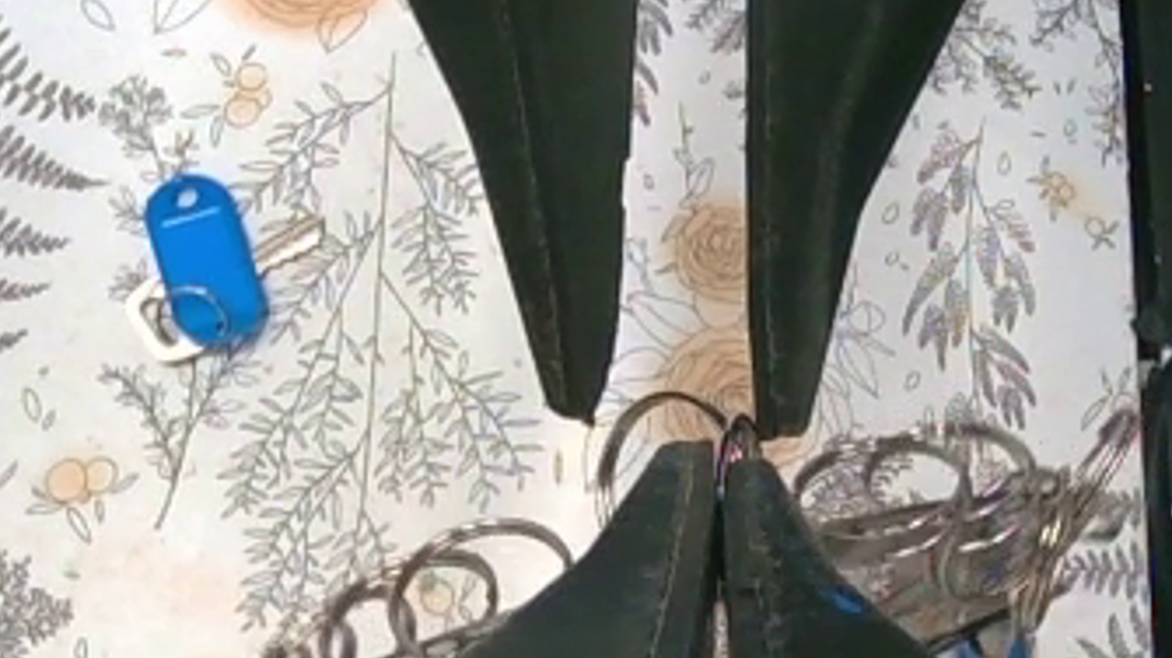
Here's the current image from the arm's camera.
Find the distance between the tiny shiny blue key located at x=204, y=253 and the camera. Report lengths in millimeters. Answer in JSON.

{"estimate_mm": 346}

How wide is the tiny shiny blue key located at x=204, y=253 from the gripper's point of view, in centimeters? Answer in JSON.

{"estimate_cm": 2.3}

